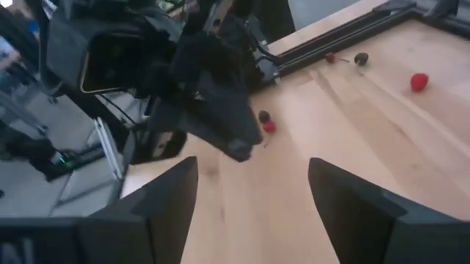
Input: Is the separation between the red fruit seen at (x=420, y=79) and the tool tip below 26 inches? (Y/N)
Output: Y
